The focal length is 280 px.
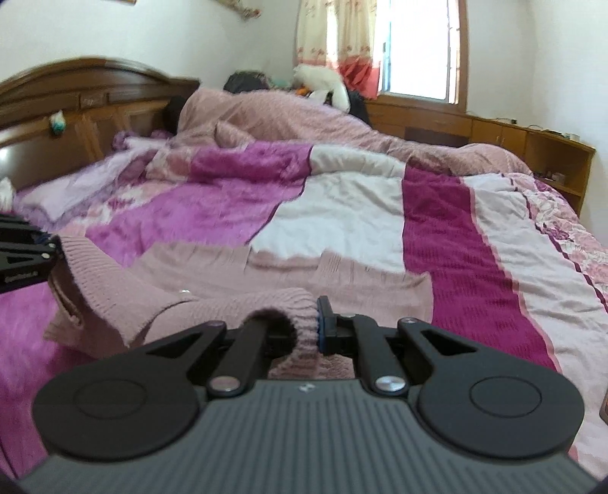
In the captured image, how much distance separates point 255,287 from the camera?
1.298 ft

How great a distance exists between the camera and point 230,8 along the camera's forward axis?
2.079 m

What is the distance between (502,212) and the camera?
1.913ft

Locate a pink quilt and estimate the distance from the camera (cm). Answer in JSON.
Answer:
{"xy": [304, 121], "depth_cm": 122.3}

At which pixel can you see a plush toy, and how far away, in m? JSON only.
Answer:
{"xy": [323, 83], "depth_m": 2.220}

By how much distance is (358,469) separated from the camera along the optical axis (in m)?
0.034

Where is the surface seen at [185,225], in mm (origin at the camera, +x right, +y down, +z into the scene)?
(-272, -23, 585)

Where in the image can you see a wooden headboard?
[76, 102]

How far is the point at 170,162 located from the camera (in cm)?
88.0

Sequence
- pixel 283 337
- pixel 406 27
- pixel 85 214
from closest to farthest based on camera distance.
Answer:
1. pixel 283 337
2. pixel 85 214
3. pixel 406 27

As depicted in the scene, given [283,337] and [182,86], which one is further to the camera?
[182,86]

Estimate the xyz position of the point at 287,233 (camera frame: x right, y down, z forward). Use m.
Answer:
(-0.042, -0.005, 0.563)

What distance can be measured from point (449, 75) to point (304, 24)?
5.022 feet

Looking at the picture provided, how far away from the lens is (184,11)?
1.556 m

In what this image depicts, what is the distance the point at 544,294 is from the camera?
0.337m

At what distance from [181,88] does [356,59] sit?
1533 millimetres

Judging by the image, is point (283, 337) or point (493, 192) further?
point (493, 192)

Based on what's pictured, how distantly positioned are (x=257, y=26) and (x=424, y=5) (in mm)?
1802

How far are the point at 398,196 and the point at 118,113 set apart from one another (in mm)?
1513

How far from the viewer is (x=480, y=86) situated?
211.6 centimetres
